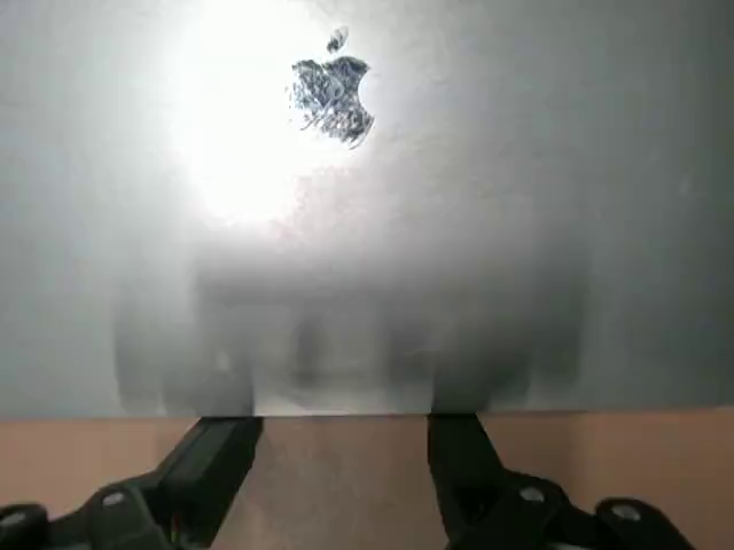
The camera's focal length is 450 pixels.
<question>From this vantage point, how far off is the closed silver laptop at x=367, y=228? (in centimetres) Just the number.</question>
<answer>12.7</answer>
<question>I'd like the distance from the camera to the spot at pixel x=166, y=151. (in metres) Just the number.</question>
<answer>0.123</answer>
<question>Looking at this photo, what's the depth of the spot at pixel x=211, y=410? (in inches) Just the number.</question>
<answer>5.5</answer>
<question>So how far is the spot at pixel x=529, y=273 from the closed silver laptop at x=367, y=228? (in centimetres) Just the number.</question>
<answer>4.9</answer>
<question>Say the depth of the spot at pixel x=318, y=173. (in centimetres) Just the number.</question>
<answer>12.4</answer>
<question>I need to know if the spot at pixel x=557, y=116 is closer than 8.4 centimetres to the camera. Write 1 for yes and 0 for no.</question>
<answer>0</answer>
